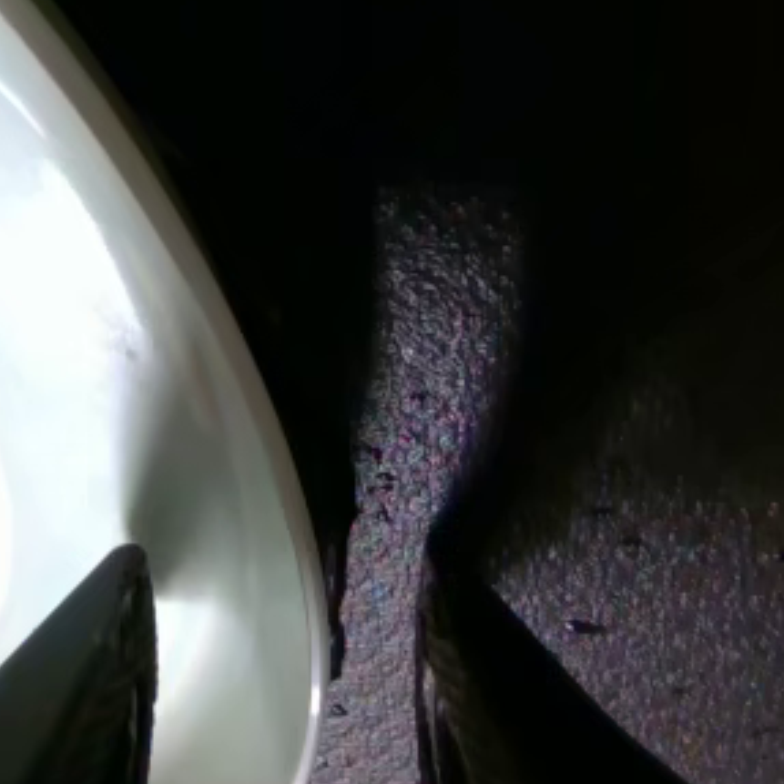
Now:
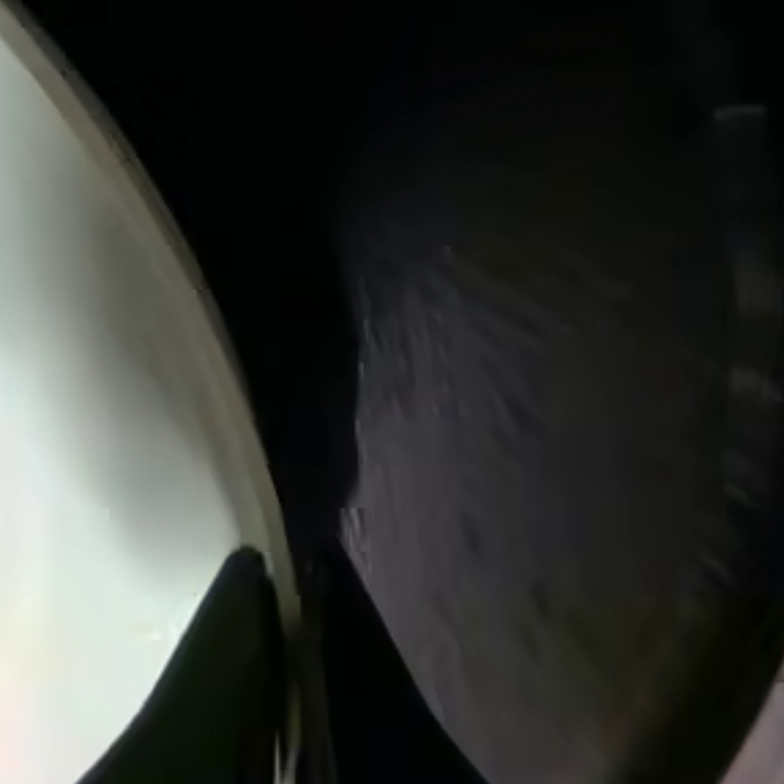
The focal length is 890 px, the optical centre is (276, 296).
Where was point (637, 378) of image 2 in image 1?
[782, 446]
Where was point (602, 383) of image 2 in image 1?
[711, 453]
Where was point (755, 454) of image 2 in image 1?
out of view
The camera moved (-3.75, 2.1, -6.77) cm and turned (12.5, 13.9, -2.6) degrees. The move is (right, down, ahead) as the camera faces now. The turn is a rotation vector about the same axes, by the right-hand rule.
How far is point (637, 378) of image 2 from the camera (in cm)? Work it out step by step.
Match in image 1: (782, 446)
Lens distortion: small
With the camera's turn undone = (782, 446) rotated by (-12.5, -13.9, 2.6) degrees = (536, 649)
Disparity in y = 649 − 378 = 271 px
Pixels from centre = 649 − 296 = 353 px
Depth = (focal length × move down − pixels from centre × move ahead) / disparity = (890 × 2.1 − 353 × (-6.77)) / 271 = (1869 − (-2389.81)) / 271 = 4258.81 / 271 = 15.7 cm
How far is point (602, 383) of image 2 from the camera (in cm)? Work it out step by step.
Match in image 1: (711, 453)
Lens distortion: small
With the camera's turn undone = (711, 453) rotated by (-12.5, -13.9, 2.6) degrees = (474, 658)
Disparity in y = 658 − 383 = 275 px
Pixels from centre = 658 − 296 = 362 px
Depth = (focal length × move down − pixels from centre × move ahead) / disparity = (890 × 2.1 − 362 × (-6.77)) / 275 = (1869 − (-2450.74)) / 275 = 4319.74 / 275 = 15.7 cm
